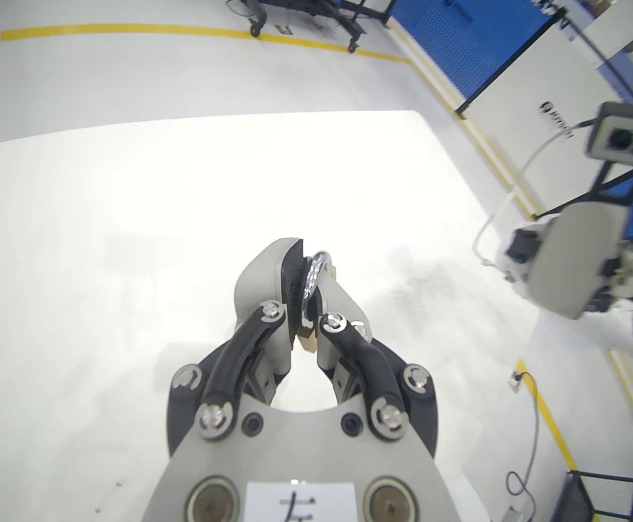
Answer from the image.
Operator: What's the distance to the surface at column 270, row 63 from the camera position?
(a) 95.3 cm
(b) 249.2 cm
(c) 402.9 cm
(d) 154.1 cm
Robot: d
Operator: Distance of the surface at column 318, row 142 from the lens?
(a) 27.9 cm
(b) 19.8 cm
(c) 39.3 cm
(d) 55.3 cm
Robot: c
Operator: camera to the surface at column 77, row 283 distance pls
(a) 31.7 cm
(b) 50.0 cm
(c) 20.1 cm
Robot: c
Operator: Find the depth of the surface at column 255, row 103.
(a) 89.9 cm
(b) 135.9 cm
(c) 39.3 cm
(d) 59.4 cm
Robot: b
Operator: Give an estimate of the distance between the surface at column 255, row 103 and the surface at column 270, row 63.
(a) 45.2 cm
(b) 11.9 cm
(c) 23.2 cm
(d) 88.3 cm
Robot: a
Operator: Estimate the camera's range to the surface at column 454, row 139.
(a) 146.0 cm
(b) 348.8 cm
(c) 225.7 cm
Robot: c
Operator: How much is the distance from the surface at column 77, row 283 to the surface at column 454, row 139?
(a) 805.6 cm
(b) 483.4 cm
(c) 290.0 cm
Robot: c
